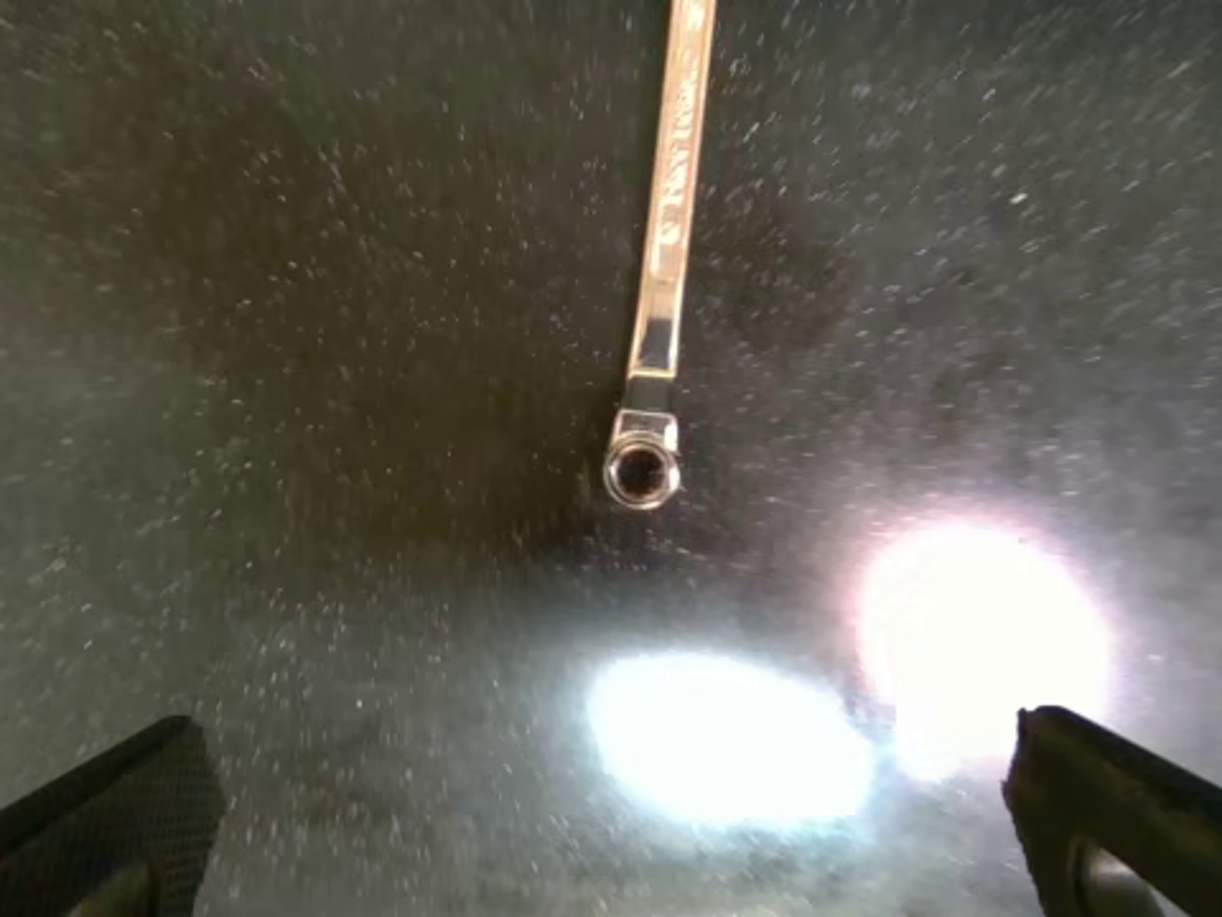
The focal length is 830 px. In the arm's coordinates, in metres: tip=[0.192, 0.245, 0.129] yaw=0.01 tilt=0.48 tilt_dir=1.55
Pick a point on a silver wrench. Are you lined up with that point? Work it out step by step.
Silver wrench: at (642, 457)
Where the gripper would land: (617, 599)
Error right in the image ≈ 0.005 m
Error up in the image ≈ 0.038 m
Image right, in the arm's axes = (cos(yaw), sin(yaw)) = (cos(0.01), sin(0.01)) = (1.000, 0.010)
Image up, in the arm's axes = (-sin(yaw), cos(yaw)) = (-0.010, 1.000)
Move = error right · image right + error up · image up = 0.005 · (1.000, 0.010) + 0.038 · (-0.010, 1.000) = (0.005, 0.038) m
Target = tip + move = (0.192, 0.245) + (0.005, 0.038) = (0.197, 0.283) m
Distance to move = √(0.005² + 0.038²) = 0.038 m
Lined up (within 0.02 m)? 0.038 ≥ 0.02, so no
